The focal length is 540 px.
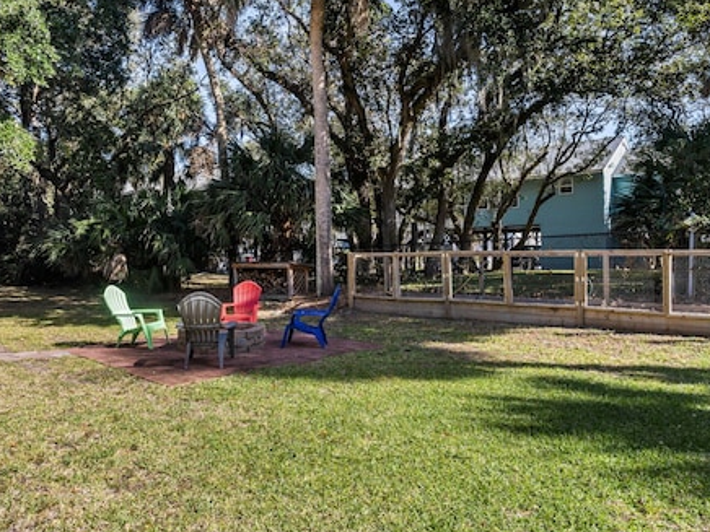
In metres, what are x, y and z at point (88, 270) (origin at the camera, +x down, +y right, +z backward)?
(0.14, -8.31, -17.45)

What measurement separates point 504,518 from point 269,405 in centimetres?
270

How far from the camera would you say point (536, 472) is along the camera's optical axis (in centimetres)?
345

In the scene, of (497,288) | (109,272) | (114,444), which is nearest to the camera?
(114,444)

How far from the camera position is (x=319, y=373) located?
641 cm

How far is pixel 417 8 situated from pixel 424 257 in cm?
711

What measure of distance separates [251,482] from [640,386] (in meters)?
4.05

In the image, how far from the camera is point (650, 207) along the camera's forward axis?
14800 mm

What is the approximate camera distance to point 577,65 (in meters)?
12.8

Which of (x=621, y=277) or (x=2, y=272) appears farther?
(x=2, y=272)

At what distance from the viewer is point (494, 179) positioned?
27122 mm

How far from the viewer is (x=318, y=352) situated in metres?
7.79

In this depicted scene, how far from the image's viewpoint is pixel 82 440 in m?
4.35

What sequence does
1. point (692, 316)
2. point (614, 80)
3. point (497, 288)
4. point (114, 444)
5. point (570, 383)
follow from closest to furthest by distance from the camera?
point (114, 444)
point (570, 383)
point (692, 316)
point (497, 288)
point (614, 80)

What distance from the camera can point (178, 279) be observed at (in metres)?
16.5

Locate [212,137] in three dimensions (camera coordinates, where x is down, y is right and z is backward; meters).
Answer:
(-5.65, -6.21, -23.93)

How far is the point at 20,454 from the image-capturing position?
406 centimetres

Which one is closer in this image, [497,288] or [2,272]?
[497,288]

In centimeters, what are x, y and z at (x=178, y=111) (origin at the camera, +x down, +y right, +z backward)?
(-567, -643, -2003)

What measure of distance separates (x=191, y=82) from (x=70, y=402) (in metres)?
17.4

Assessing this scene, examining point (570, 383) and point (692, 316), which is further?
point (692, 316)

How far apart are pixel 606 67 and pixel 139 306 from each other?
12.9m

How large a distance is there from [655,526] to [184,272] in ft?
46.9
